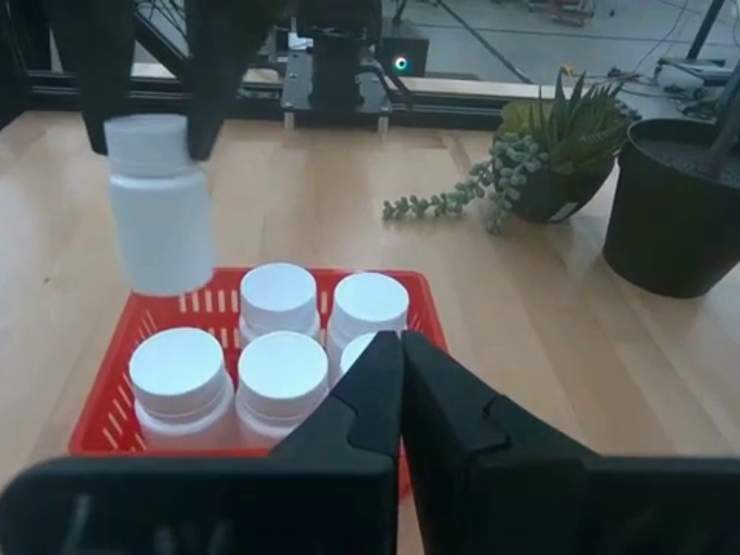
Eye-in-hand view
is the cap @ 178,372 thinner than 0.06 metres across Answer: yes
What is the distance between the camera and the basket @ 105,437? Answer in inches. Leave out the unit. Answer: 8
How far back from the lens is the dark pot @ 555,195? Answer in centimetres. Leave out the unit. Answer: 41
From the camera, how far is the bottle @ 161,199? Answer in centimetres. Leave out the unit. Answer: 20
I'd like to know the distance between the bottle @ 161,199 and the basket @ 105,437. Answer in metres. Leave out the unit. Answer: 0.10
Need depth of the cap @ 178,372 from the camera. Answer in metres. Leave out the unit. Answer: 0.20
